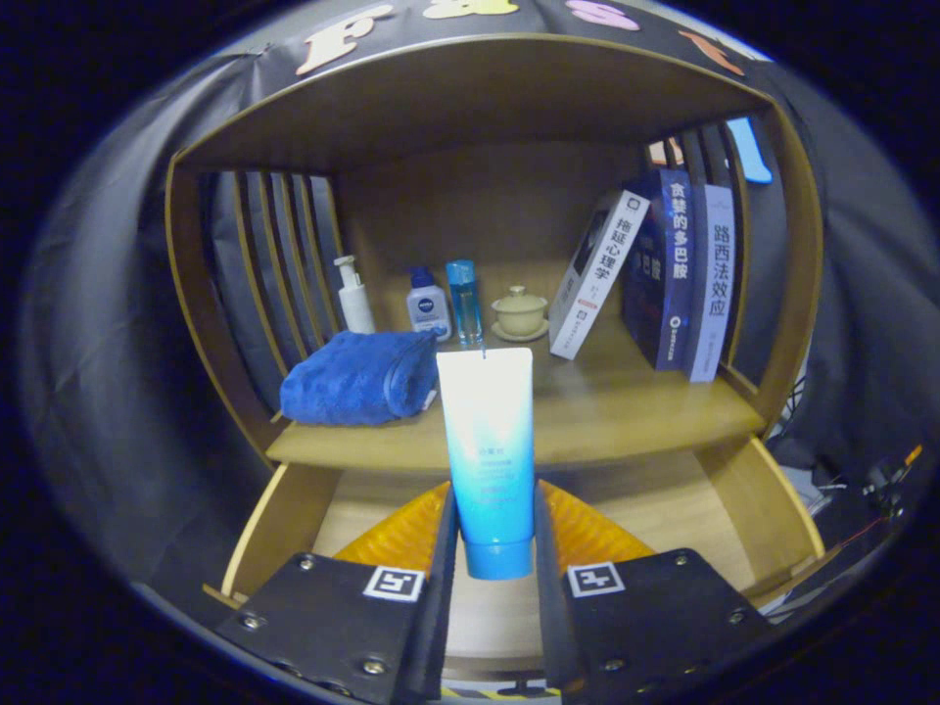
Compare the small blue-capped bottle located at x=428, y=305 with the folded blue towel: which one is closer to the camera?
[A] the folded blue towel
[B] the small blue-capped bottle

[A]

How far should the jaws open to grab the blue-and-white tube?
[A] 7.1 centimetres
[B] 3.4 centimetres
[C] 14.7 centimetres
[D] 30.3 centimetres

[B]

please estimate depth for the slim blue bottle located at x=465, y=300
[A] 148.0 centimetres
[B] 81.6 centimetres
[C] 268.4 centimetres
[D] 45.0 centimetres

[D]

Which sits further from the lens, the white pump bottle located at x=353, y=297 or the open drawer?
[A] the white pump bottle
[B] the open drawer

[A]

